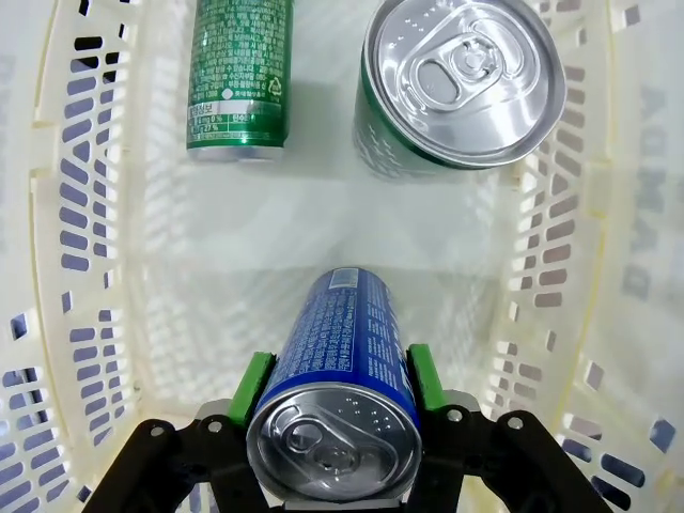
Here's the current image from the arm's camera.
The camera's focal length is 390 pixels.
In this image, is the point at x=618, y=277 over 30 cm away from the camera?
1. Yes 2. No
2. No
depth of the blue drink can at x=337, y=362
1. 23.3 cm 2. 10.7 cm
2. 10.7 cm
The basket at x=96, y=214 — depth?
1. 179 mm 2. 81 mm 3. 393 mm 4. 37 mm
1. 179 mm
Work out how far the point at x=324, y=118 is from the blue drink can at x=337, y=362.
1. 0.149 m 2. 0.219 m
1. 0.149 m
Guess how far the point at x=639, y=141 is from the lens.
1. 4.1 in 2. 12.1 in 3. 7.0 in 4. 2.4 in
1. 4.1 in
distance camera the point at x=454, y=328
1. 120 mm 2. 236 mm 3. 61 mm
2. 236 mm
